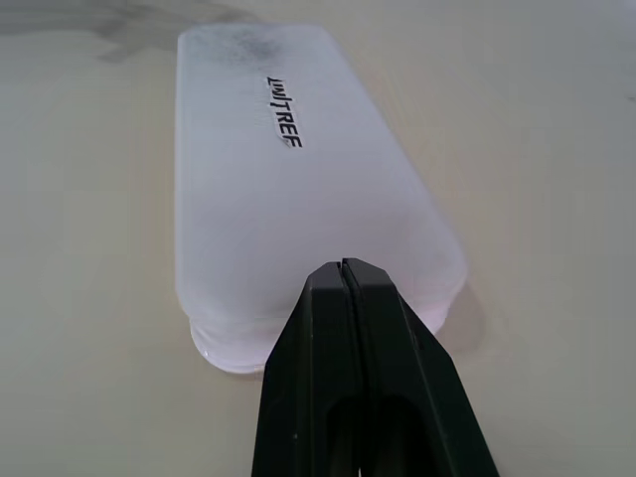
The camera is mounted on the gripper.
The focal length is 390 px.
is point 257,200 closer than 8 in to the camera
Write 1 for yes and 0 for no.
1
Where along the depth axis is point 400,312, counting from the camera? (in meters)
Depth: 0.067 m.
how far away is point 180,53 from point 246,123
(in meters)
Best guess: 0.066 m.
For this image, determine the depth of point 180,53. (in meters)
Roughly 0.171 m from the viewpoint.
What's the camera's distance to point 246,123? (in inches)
Point 246,123 sits about 5.3 in away.
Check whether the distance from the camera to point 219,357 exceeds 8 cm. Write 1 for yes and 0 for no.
1
